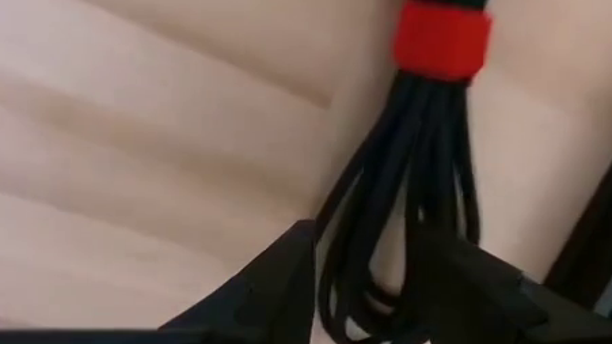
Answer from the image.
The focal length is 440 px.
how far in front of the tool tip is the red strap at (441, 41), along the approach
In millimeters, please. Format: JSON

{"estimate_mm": 20}

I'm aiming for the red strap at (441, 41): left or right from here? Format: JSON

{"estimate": "right"}

